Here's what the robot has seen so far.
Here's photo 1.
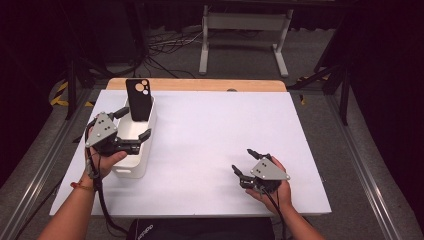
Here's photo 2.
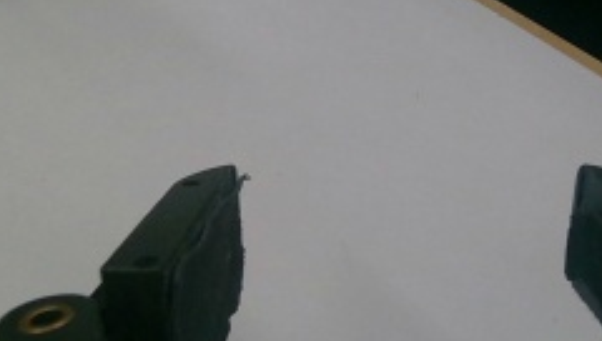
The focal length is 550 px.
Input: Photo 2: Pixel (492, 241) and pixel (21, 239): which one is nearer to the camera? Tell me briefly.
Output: The closer one is pixel (21, 239).
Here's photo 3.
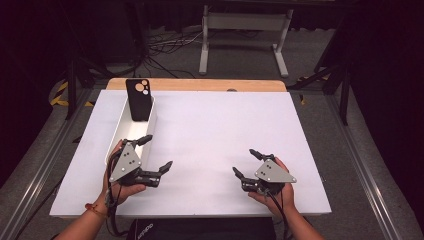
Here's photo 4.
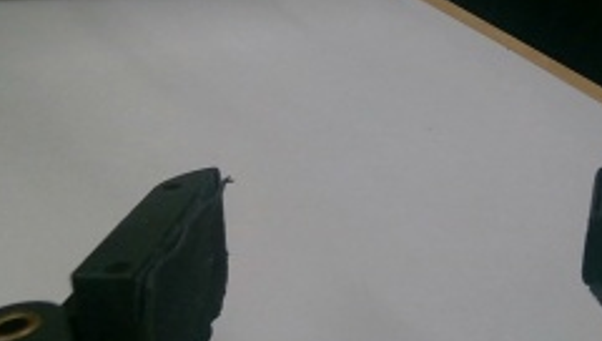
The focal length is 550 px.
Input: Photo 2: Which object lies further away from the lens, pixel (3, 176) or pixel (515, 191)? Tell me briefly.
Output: pixel (515, 191)
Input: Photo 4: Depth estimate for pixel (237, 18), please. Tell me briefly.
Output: It's 14.9in away.
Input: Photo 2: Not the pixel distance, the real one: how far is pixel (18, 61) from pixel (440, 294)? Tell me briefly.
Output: I get 7.6in.
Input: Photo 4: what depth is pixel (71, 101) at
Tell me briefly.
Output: 10.4in from the camera.
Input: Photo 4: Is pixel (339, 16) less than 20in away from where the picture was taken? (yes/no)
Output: yes
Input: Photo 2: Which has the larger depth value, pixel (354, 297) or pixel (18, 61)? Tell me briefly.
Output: Pixel (18, 61) is the more distant one.
